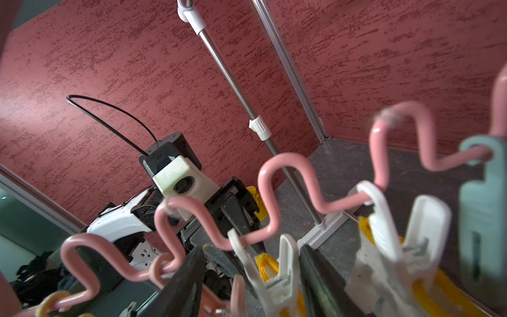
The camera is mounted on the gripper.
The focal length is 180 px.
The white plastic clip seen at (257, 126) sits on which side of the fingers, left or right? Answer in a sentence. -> Measured against the claw, the white plastic clip seen at (257, 126) lies right.
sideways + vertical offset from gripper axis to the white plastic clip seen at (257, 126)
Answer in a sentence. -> Aligning the claw with the white plastic clip seen at (257, 126) in the tool frame takes 1.3 centimetres right and 3.4 centimetres down.
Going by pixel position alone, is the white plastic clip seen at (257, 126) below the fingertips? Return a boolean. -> False.
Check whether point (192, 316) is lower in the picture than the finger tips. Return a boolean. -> True.
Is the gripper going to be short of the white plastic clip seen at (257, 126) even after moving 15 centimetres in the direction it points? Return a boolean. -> True
